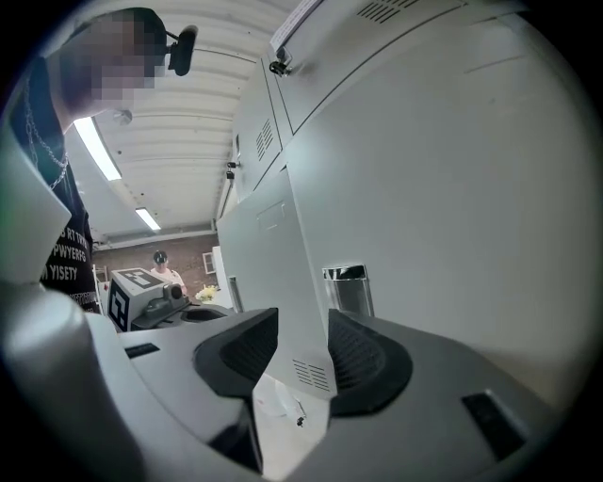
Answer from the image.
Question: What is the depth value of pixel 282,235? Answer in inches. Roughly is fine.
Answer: 8in

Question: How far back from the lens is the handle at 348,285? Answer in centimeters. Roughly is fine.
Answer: 13cm

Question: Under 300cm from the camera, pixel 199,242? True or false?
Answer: False

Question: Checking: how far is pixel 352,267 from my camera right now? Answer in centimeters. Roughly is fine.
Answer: 12cm

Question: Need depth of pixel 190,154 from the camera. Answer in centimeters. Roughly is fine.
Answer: 158cm

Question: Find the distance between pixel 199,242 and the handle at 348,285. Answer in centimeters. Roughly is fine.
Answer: 528cm

